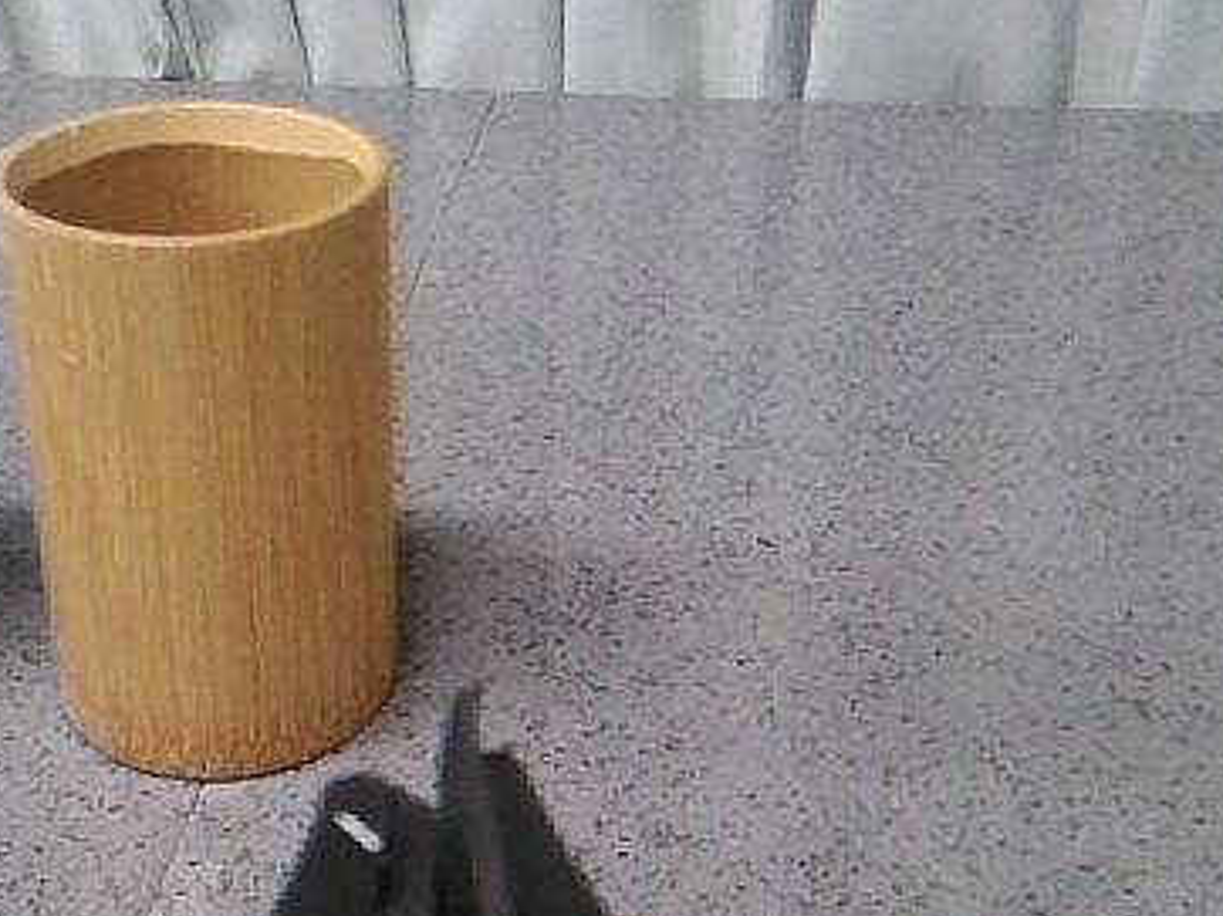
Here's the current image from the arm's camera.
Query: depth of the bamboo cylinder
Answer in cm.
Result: around 30.8 cm
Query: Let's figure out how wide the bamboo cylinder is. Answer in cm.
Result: around 7.6 cm
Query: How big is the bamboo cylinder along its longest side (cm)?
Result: around 15.0 cm
